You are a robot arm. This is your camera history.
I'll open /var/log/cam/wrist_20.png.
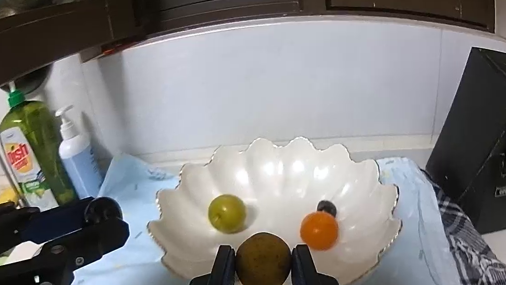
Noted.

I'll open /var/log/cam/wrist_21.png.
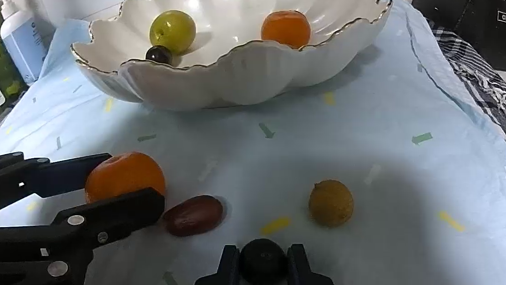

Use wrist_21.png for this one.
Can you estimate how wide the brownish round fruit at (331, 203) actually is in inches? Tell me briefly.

0.9 inches, roughly.

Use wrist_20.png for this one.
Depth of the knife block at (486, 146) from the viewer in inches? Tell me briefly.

9.9 inches.

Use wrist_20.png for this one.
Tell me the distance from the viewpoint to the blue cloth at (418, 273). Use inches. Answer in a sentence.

The blue cloth at (418, 273) sits about 10.4 inches away.

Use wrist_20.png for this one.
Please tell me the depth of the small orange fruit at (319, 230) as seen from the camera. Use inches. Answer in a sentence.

I'd estimate 11.8 inches.

